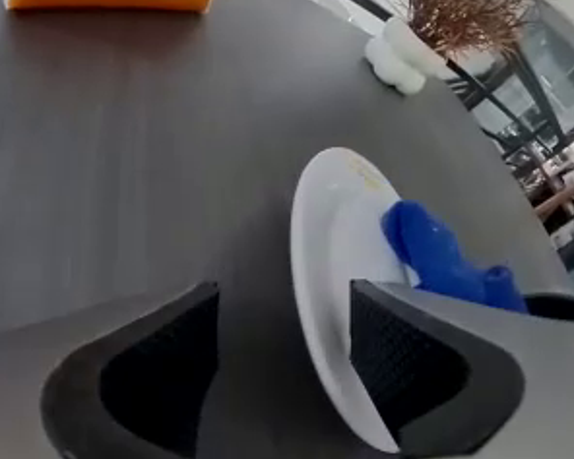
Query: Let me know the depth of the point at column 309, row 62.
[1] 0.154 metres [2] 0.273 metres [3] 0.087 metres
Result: [2] 0.273 metres
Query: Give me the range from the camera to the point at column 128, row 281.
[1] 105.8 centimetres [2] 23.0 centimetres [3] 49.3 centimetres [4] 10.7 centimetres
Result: [4] 10.7 centimetres
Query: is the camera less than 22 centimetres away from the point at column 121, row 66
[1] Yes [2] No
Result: [1] Yes
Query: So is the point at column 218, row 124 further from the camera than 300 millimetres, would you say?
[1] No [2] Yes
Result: [1] No
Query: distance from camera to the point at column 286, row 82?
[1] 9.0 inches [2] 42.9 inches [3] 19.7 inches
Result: [1] 9.0 inches
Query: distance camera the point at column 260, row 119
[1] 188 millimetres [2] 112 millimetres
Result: [1] 188 millimetres
